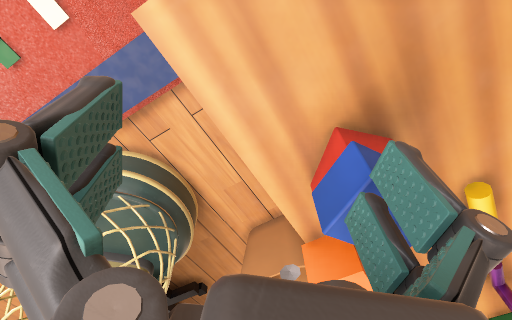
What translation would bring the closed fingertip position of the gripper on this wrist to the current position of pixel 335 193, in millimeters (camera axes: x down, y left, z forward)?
(20, -52, 50)

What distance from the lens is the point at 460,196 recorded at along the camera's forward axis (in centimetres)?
27.4

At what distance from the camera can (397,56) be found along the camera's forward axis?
8.01 inches

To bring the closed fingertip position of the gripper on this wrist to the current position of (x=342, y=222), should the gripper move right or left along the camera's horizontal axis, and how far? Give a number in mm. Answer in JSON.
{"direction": "right", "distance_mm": 54}

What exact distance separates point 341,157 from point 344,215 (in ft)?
0.13

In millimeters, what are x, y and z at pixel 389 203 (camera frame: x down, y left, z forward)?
(18, -55, 123)

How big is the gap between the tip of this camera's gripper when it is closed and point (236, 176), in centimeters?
110.2

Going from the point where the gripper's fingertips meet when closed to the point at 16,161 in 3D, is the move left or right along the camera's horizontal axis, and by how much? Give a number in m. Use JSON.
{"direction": "left", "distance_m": 0.052}

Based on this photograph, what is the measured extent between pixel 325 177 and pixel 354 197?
0.126 feet

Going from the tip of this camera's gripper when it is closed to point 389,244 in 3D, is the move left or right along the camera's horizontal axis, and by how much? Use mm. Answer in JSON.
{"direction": "right", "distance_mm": 56}

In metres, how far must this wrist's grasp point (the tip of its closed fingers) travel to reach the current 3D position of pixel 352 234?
0.06

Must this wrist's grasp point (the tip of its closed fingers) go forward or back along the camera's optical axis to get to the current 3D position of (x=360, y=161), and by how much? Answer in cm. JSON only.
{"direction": "forward", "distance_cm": 3.8}

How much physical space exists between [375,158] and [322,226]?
2.10 inches

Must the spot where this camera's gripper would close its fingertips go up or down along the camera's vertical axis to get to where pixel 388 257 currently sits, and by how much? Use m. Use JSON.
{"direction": "down", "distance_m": 0.038}

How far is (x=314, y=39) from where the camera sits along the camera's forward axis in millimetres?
196

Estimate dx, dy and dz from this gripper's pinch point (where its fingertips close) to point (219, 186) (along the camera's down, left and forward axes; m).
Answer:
(0.112, 0.152, 1.125)

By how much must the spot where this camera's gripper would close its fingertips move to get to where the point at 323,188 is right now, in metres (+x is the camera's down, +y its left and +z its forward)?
(0.019, -0.048, 0.066)

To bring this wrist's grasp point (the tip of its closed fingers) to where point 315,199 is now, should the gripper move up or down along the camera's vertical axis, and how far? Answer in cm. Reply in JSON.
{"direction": "down", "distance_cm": 2.7}

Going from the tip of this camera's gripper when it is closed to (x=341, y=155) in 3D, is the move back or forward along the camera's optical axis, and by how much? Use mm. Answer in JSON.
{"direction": "forward", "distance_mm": 60}

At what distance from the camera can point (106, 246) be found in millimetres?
1131
